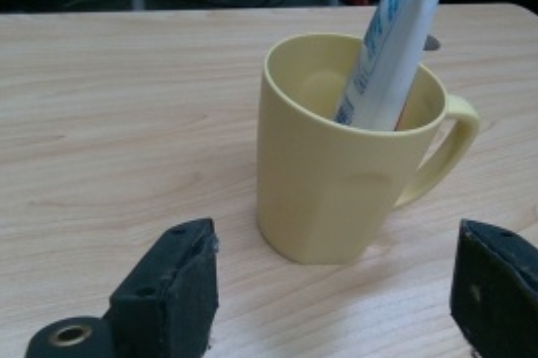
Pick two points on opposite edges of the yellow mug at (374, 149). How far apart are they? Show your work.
Real span ≈ 11.2 cm
Edges: (257, 149), (464, 149)
Apparent span = 464 − 257 = 207 px
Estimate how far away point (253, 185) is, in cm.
28.8
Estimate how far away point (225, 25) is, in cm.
42.9
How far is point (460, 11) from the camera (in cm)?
56.6
